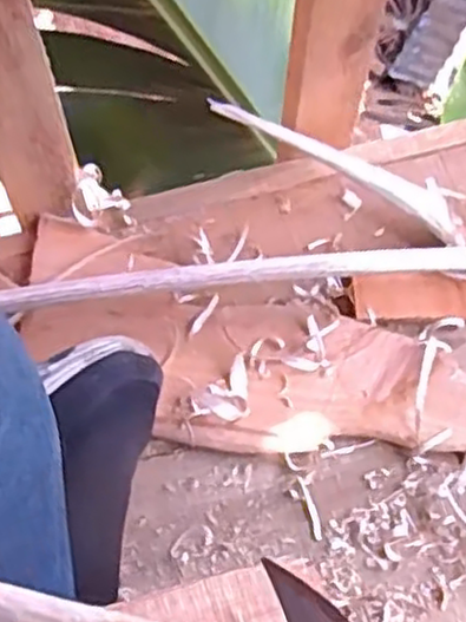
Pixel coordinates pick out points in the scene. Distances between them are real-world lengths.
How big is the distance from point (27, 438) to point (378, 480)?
25.3cm

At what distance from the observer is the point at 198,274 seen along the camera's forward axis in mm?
533

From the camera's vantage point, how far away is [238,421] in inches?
21.41

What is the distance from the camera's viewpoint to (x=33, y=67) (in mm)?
496

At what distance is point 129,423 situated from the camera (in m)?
0.470

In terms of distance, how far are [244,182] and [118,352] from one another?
0.204 meters

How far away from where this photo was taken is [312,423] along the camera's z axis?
543mm

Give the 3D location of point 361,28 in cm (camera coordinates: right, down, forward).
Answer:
(7.9, -16.9, 53.5)

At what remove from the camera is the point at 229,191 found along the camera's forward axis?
0.632 meters

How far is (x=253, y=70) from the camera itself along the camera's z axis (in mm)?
1214

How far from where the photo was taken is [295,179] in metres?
0.632

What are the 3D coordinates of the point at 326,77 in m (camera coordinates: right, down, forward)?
(0.061, -0.149, 0.569)

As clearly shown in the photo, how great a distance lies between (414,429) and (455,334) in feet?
0.281

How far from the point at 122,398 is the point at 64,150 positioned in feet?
0.584

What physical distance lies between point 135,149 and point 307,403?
65.2 centimetres

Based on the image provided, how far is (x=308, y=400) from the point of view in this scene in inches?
21.58

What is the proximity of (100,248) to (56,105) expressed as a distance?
0.105 meters

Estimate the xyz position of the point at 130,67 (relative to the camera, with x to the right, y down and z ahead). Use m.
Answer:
(-0.119, -0.278, 1.032)
